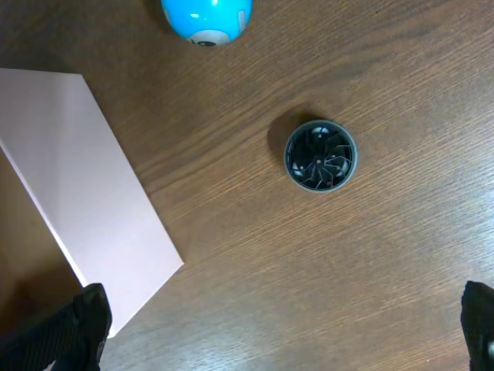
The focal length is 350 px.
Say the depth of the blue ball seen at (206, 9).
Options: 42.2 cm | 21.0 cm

21.0 cm

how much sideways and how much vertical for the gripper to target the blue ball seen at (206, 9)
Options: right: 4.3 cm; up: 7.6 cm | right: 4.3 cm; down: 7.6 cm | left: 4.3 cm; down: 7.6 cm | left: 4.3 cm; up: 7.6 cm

left: 4.3 cm; up: 7.6 cm

